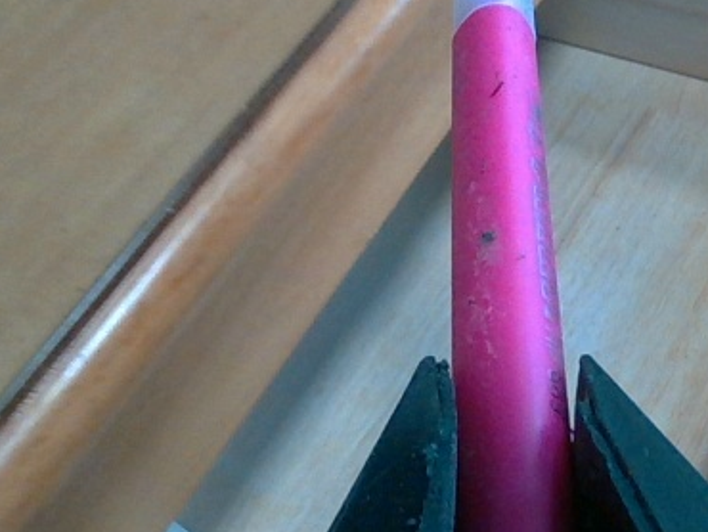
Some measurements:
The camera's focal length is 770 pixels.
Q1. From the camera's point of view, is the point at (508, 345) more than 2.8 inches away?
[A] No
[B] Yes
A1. [B] Yes

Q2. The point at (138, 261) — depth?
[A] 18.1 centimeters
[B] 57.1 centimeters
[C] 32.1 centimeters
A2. [A] 18.1 centimeters

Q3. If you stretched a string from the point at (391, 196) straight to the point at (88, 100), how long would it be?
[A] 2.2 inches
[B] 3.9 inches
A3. [B] 3.9 inches

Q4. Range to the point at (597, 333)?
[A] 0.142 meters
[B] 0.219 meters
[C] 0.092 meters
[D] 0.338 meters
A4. [D] 0.338 meters

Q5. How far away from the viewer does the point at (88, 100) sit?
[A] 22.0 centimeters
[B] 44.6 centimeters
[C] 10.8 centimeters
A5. [A] 22.0 centimeters

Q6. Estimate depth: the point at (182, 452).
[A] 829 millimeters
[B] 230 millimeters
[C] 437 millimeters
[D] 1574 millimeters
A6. [B] 230 millimeters

